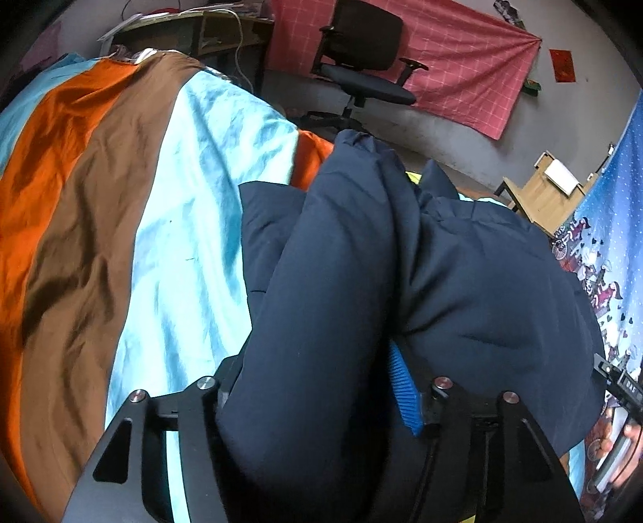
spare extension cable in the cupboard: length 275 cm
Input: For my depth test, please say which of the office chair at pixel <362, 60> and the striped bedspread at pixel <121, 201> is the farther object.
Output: The office chair
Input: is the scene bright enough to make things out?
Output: yes, it's well lit
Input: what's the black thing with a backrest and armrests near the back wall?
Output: It's an office chair.
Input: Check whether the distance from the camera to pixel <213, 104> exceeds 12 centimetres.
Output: Yes
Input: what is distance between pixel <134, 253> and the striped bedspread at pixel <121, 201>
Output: ~8.4 centimetres
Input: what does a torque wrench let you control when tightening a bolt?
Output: the torque applied
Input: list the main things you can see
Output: jacket, striped bedspread, chair, desk, curtains, gripper
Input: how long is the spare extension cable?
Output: 275 cm
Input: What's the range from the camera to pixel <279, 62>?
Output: ~110.3 centimetres
